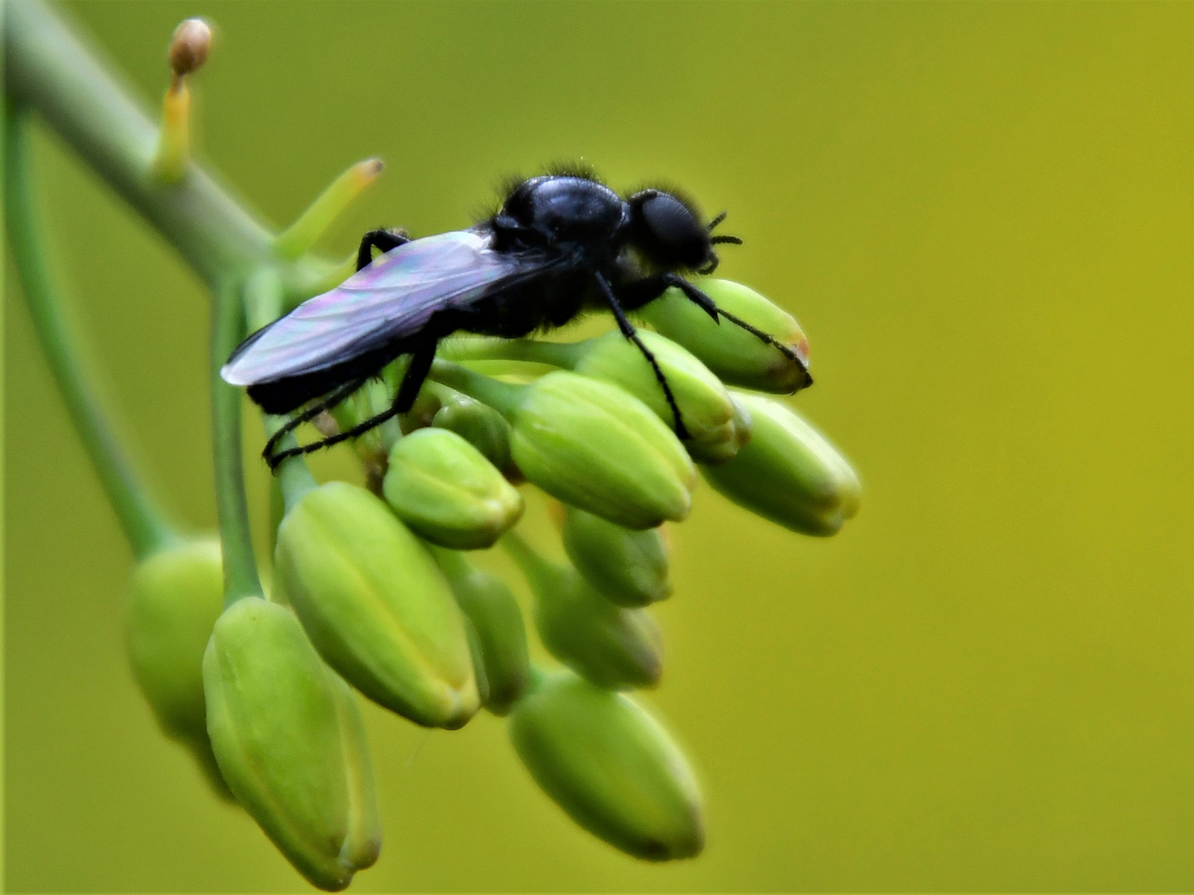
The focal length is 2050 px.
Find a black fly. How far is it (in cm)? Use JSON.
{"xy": [480, 296], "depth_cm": 4.3}
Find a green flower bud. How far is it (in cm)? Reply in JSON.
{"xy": [176, 641], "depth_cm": 4.4}
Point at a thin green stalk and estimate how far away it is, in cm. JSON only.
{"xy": [230, 455], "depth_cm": 4.1}
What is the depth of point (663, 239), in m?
0.046
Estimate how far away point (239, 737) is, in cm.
3.9
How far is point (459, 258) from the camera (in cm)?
4.4
